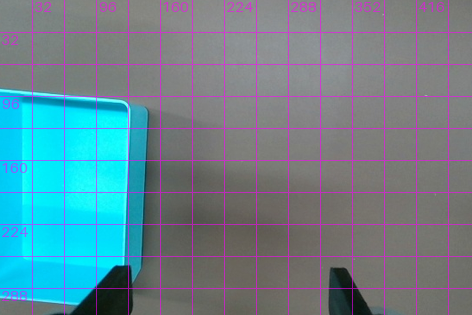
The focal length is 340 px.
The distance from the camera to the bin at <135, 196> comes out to 53.9 centimetres.
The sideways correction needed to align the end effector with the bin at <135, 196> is 18.1 centimetres left.
